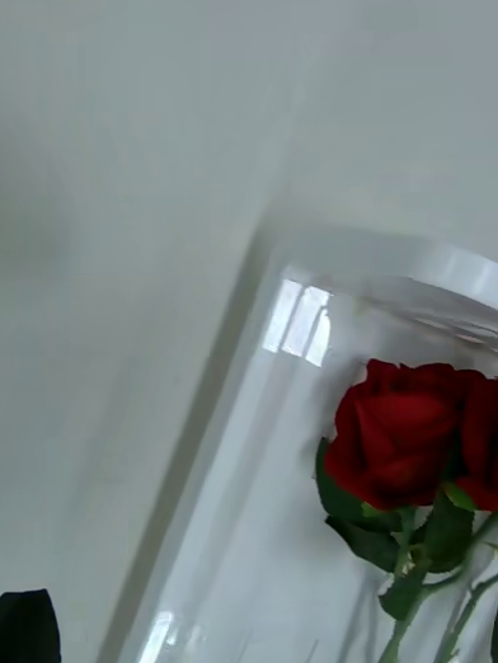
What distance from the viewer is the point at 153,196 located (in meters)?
0.252

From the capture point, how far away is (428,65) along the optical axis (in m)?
0.262

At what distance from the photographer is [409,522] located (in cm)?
27.0

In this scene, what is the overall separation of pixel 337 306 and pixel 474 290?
3.97 inches

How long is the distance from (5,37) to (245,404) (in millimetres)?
205

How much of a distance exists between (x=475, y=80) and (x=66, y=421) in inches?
11.18

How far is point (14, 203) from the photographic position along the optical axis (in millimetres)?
242

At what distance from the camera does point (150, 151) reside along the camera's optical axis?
0.814 feet

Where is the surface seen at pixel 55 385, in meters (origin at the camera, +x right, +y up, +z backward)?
(-0.101, -0.028, -0.261)

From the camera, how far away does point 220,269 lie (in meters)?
0.265

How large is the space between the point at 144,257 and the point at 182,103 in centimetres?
7.6

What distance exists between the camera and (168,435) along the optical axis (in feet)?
0.909

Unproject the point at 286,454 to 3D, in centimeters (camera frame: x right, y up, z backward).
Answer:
(2.1, -7.1, -28.4)

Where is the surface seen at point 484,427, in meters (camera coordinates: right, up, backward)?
(0.114, -0.047, -0.236)

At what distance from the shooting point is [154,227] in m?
0.255

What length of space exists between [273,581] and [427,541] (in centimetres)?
10.0

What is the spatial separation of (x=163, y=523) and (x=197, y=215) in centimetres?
17.5

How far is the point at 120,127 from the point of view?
0.244 m
